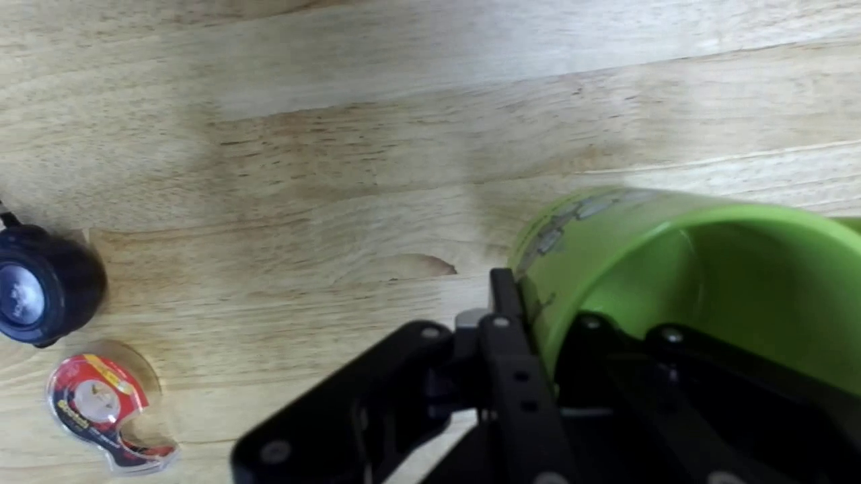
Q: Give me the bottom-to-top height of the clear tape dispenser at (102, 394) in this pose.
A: 0.018 m
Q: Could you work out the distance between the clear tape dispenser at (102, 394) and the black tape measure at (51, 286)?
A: 0.078 m
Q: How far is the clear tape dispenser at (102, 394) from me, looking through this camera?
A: 0.309 m
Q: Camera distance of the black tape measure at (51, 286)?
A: 0.276 m
